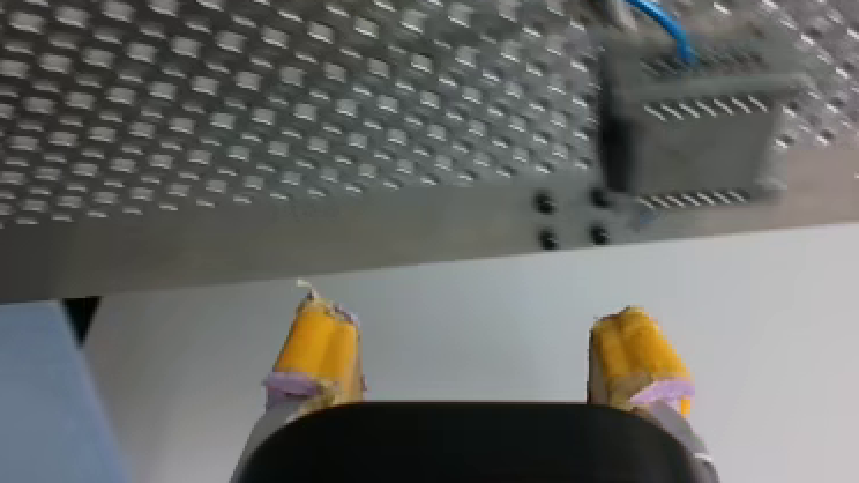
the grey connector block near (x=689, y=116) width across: 4.2 cm.
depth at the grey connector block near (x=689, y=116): 16.8 cm.
